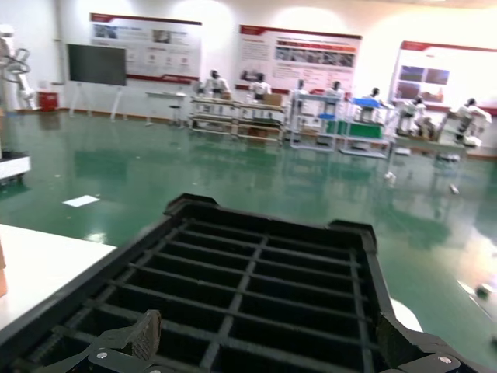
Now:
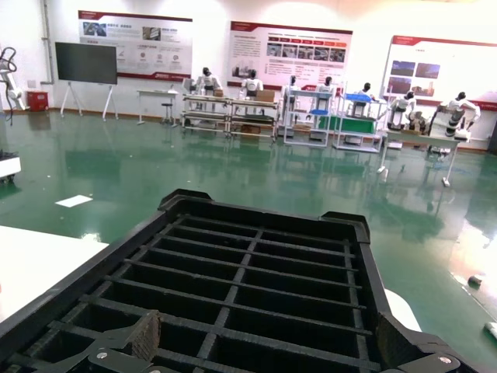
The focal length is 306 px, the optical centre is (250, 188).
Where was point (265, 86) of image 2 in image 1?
[273, 90]
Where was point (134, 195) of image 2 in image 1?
[140, 196]
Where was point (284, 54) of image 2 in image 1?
[293, 58]
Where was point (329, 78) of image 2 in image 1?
[337, 83]
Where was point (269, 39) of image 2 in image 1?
[277, 43]
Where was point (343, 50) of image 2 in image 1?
[352, 55]
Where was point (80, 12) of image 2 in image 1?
[92, 14]
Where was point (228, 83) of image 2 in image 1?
[236, 86]
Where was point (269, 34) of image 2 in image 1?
[277, 38]
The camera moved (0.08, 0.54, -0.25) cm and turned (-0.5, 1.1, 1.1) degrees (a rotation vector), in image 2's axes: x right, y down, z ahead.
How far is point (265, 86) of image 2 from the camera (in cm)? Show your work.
Same point in image 1: (273, 90)
Lens distortion: small
Corrected for the turn = (273, 90) rotated by (0.5, -1.1, -1.1) degrees = (265, 87)
Disparity in y = 87 - 86 = 1 px, too small to triangulate
Depth by eye ≈ 653.7 cm
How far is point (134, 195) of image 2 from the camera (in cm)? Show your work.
Same point in image 1: (140, 196)
Lens distortion: small
Corrected for the turn = (140, 196) rotated by (0.5, -1.1, -1.1) degrees = (133, 196)
Disparity in x = 133 - 134 = -1 px, too small to triangulate
Depth by eye ≈ 299.9 cm
